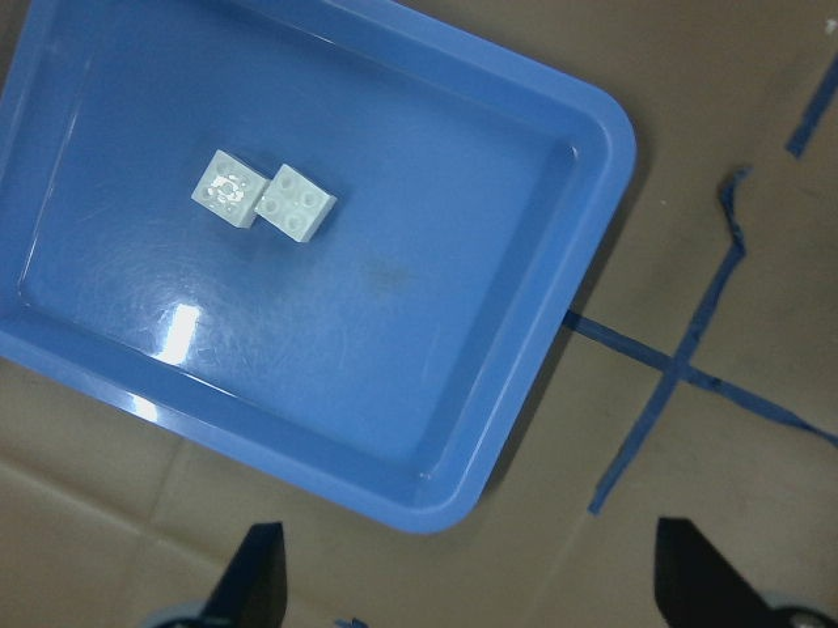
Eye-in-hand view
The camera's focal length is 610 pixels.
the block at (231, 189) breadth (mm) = 34
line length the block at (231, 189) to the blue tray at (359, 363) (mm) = 125
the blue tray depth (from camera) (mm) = 371
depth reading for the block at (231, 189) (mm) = 345
